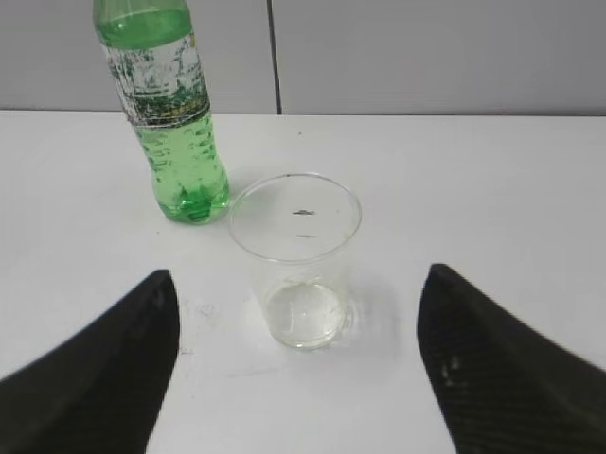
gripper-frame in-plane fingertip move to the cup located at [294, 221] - left 0.001 meters, down 0.057 meters
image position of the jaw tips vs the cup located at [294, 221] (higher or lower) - lower
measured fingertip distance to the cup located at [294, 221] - 0.178 meters
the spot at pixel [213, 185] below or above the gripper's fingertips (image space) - above
